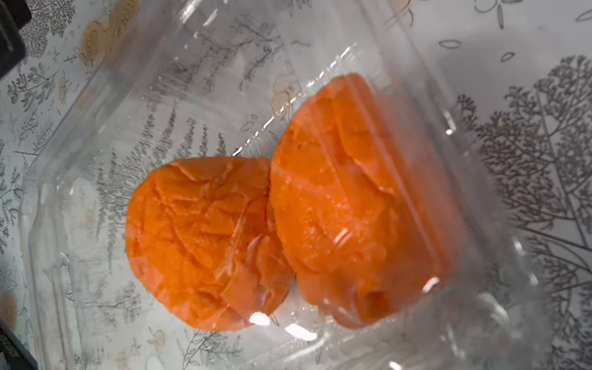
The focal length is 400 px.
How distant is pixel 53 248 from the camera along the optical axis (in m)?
0.30

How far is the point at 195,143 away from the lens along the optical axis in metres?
0.22

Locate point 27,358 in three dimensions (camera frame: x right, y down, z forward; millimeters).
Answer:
(-228, 138, 324)

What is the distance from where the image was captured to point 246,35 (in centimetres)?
20.2

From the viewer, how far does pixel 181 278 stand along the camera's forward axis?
5.02 inches

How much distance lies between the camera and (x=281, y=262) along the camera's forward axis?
0.421ft

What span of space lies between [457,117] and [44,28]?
1.167 ft

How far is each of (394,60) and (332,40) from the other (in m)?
0.03

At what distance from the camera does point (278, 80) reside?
7.31 inches

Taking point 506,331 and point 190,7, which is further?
point 190,7

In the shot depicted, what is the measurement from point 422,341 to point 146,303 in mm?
161

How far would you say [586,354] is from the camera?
0.11 meters

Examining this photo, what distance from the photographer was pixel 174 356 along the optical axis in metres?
0.21

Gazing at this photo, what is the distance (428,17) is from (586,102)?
58 mm

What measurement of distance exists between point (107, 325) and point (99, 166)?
99mm

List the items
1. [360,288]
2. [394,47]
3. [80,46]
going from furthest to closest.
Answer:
1. [80,46]
2. [394,47]
3. [360,288]

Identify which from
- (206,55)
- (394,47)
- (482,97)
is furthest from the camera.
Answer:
(206,55)

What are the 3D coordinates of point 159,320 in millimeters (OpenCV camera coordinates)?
(-77, 72, 220)

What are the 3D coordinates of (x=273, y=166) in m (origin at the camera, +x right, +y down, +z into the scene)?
(-0.006, -0.005, 0.121)

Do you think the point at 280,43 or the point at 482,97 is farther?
the point at 280,43

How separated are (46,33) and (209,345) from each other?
297 mm

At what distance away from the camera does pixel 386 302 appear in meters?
0.11
